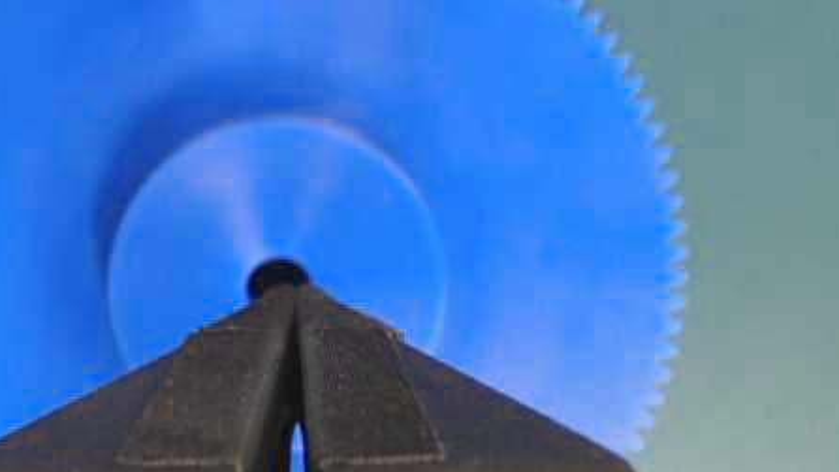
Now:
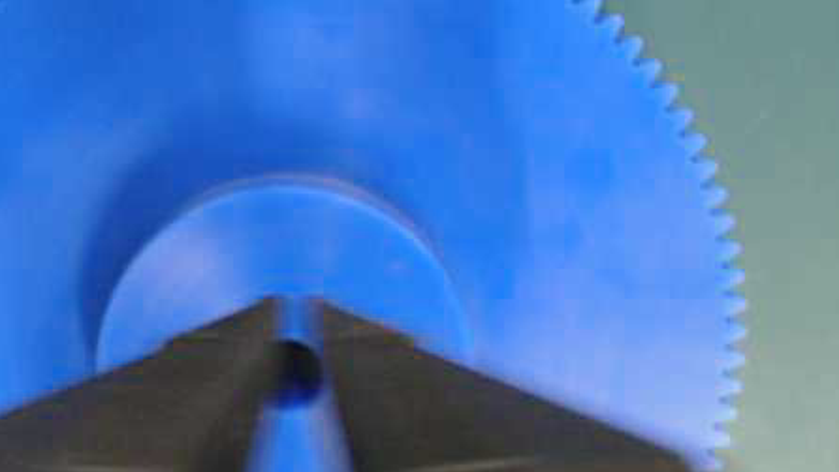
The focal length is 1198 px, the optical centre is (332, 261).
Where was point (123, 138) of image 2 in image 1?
[140, 80]
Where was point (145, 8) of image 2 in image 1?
out of view
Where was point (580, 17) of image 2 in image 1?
out of view
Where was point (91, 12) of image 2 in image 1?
out of view
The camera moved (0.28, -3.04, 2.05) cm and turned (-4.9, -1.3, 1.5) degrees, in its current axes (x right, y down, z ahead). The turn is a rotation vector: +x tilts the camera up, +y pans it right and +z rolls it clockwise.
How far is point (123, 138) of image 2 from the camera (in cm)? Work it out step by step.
Same point in image 1: (140, 80)
Lens distortion: small
Without the rotation = (140, 80) rotated by (4.9, 1.3, -1.5) degrees = (159, -21)
Parallax in y = -21 − 138 = -159 px
Pixels from centre = -21 − 261 = -282 px
Depth = (focal length × move down − pixels from centre × move ahead) ÷ parallax = (1198 × (-3.04) − (-282) × 2.05) ÷ (-159) = (-3641.92 − (-578.1)) ÷ (-159) = -3063.82 ÷ (-159) = 19.3 cm
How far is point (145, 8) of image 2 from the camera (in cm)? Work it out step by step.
Same point in image 1: out of view, so can't triangulate
Estimated depth ≈ 18.8 cm
